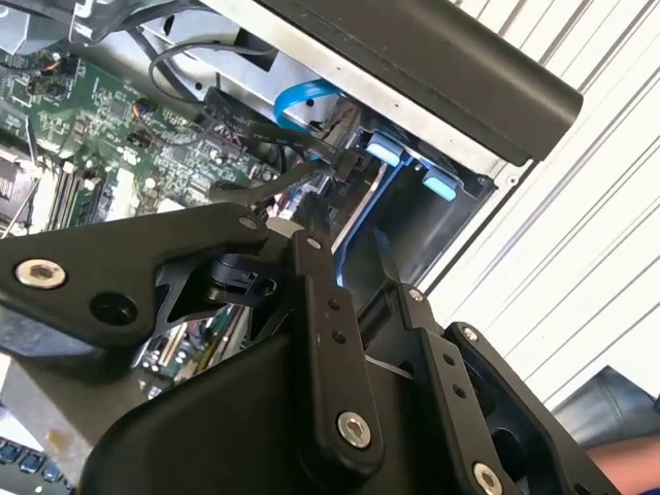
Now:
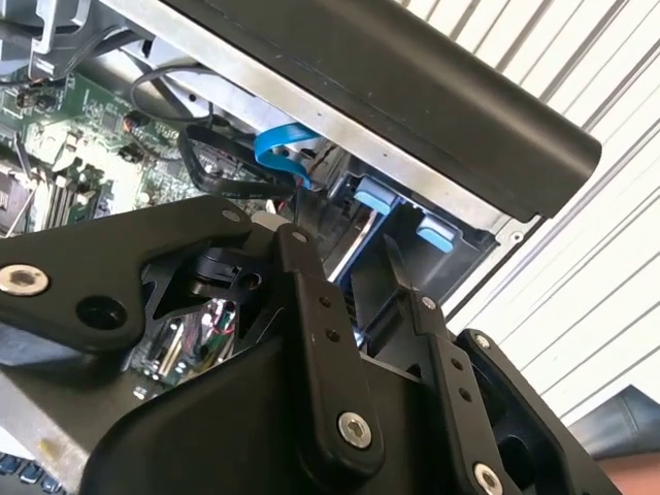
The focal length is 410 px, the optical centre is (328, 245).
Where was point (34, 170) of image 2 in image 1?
[40, 158]
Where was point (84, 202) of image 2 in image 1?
[90, 188]
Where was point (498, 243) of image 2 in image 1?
[496, 187]
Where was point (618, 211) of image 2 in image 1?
[596, 190]
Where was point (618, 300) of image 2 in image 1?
[599, 276]
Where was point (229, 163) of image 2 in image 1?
[234, 147]
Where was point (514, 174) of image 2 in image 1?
[509, 121]
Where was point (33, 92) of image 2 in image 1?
[44, 80]
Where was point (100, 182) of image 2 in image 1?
[106, 169]
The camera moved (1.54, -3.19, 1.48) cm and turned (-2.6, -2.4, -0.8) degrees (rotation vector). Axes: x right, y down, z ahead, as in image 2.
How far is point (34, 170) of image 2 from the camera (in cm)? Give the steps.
Match in image 1: (40, 158)
Lens distortion: small
With the camera's turn undone = (40, 158) rotated by (2.6, 2.4, 0.8) degrees = (63, 137)
Shift in y = 137 - 170 = -33 px
Pixels from centre = 137 - 245 = -108 px
Depth = (focal length * move down - pixels from centre * move ahead) / shift = (410 * (-3.19) - (-108) * 1.48) / (-33) = (-1307.9 - (-159.84)) / (-33) = -1148.06 / (-33) = 34.8 cm
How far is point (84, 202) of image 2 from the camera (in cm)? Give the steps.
Match in image 1: (90, 188)
Lens distortion: small
With the camera's turn undone = (90, 188) rotated by (2.6, 2.4, 0.8) degrees = (112, 167)
Shift in y = 167 - 202 = -35 px
Pixels from centre = 167 - 245 = -78 px
Depth = (focal length * move down - pixels from centre * move ahead) / shift = (410 * (-3.19) - (-78) * 1.48) / (-35) = (-1307.9 - (-115.44)) / (-35) = -1192.46 / (-35) = 34.1 cm
